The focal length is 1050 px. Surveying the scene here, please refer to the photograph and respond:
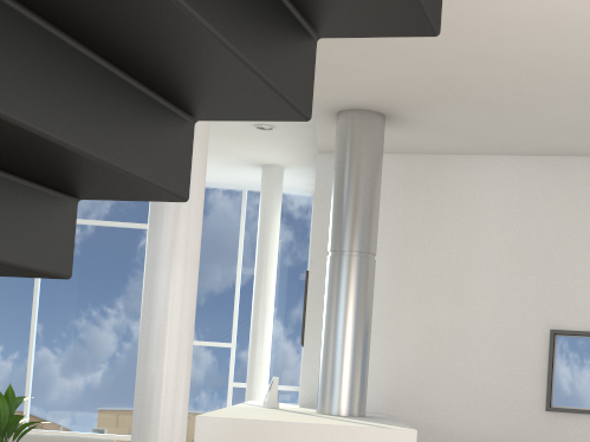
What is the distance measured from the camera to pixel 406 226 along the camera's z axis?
544cm

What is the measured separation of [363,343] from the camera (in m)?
4.58

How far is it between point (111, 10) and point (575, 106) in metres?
3.16

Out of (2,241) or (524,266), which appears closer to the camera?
(2,241)

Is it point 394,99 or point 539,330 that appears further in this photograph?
point 539,330

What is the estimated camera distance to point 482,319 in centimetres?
524

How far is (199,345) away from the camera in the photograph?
314 inches

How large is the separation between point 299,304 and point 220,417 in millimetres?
4512

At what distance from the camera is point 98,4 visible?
5.03 ft

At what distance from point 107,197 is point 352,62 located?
6.72 feet

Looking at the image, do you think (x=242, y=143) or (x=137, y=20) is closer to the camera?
(x=137, y=20)

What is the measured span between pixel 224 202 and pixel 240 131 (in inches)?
77.3

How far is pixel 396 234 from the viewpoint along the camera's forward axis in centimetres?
545

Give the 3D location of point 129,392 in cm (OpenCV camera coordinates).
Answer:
(-125, 130, 793)

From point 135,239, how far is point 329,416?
4.11 m

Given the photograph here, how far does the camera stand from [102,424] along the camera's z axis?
790cm

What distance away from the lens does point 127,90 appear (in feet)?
6.19

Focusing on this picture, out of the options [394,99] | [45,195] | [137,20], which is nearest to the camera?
[137,20]

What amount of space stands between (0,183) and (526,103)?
2.88 m

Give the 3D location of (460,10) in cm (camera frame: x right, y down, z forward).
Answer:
(53, -67, 341)

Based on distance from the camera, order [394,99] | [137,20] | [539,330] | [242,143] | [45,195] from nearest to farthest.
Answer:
[137,20] → [45,195] → [394,99] → [539,330] → [242,143]

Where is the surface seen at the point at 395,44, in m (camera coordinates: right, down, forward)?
(0.36, -0.62, 3.80)

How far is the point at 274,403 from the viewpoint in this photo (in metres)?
4.95
